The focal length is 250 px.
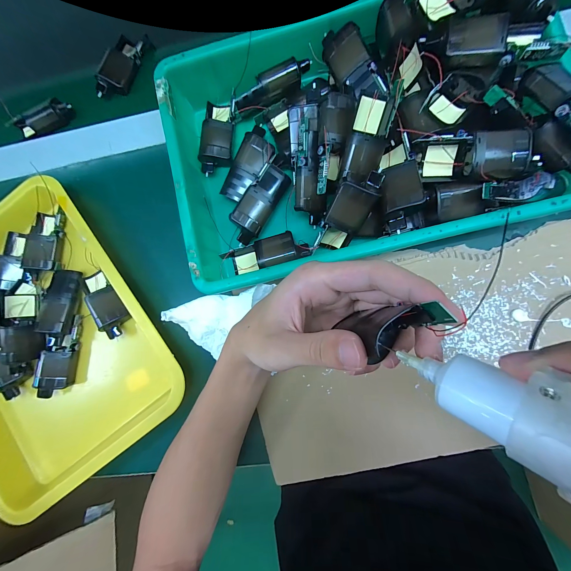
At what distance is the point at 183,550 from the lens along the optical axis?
0.230 metres

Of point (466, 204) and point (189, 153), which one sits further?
point (189, 153)

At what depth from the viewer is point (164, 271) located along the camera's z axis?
0.303 meters

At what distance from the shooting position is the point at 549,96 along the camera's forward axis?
0.204 meters

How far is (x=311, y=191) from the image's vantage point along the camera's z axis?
26.7 centimetres

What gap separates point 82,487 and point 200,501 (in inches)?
11.07

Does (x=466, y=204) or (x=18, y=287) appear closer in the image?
(x=466, y=204)

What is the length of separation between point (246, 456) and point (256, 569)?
28.1 cm

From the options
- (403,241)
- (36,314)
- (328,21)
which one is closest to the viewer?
(403,241)

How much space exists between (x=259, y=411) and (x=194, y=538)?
4.66 inches

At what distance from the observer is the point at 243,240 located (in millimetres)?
285

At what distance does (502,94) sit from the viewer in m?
0.222

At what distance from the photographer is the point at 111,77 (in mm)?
337

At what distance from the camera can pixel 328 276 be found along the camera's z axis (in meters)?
0.149

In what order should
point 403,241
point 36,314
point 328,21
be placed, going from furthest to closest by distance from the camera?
point 36,314
point 328,21
point 403,241

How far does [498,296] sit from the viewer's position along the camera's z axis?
260 mm

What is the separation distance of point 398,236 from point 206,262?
18.3 centimetres

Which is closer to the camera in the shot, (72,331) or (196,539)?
(196,539)

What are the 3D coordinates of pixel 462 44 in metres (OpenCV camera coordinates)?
(0.145, -0.198, 0.209)

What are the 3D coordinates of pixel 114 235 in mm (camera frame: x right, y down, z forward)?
(-219, -64, 325)

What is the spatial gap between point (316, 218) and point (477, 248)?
0.175 metres

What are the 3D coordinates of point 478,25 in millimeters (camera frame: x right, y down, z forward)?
(155, -208, 204)

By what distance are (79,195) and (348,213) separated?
354mm
